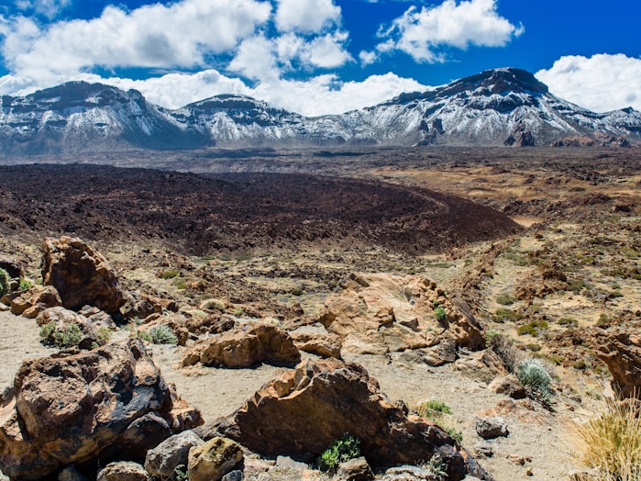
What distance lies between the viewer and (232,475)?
4671mm

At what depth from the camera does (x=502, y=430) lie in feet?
21.5

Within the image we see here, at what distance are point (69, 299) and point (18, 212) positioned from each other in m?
22.4

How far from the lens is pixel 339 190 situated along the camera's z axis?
197ft

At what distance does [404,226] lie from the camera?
40245 mm

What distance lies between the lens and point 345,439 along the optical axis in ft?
16.6

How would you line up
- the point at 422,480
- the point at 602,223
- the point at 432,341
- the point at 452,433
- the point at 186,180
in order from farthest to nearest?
the point at 186,180 > the point at 602,223 > the point at 432,341 > the point at 452,433 > the point at 422,480

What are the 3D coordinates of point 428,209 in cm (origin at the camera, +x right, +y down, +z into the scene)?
(1028, -292, 4612)

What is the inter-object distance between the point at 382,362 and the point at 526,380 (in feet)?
8.81

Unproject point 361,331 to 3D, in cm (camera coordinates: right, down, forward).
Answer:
(89, 193, 1052)

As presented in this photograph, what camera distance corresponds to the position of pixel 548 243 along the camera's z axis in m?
29.5

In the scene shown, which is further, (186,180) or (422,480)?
(186,180)

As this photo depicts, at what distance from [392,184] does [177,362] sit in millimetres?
62416

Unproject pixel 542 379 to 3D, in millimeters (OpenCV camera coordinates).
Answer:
(4161, 2596, 9135)

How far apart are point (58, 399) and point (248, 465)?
72.2 inches

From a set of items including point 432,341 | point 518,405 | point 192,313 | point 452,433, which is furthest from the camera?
point 192,313

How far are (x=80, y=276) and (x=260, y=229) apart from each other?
2462cm

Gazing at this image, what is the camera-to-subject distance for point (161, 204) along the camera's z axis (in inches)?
1722

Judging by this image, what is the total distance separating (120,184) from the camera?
5229 cm

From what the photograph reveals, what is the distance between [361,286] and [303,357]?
3189mm

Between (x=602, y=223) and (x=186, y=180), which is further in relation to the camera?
(x=186, y=180)

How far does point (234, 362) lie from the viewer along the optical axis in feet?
27.5

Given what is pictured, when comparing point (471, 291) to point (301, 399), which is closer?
point (301, 399)
